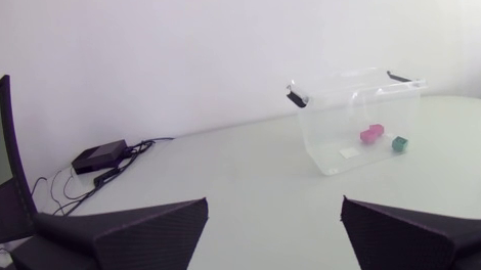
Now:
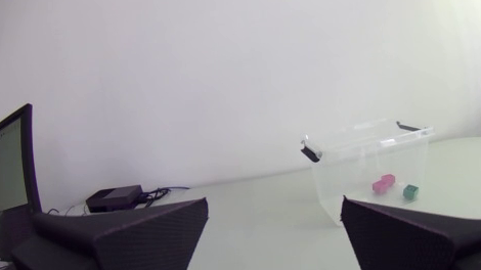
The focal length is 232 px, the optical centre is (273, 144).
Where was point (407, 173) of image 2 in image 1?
[397, 124]
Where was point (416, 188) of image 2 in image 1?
[405, 141]
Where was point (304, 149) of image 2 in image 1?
[290, 95]
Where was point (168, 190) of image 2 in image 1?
[152, 142]
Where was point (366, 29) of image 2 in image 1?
out of view
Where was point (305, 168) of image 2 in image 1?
[291, 114]
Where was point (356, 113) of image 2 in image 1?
[345, 60]
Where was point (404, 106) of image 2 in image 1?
[395, 57]
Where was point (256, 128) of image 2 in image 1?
[240, 73]
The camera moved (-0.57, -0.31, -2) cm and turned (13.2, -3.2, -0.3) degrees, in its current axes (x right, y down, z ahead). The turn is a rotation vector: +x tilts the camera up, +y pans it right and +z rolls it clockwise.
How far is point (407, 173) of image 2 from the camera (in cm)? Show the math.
Match in image 1: (397, 124)
Lens distortion: too large to triangulate
Estimated depth ~ 45.2 cm
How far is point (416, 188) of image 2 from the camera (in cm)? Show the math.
Match in image 1: (405, 141)
Lens distortion: too large to triangulate
Estimated depth ~ 47.3 cm
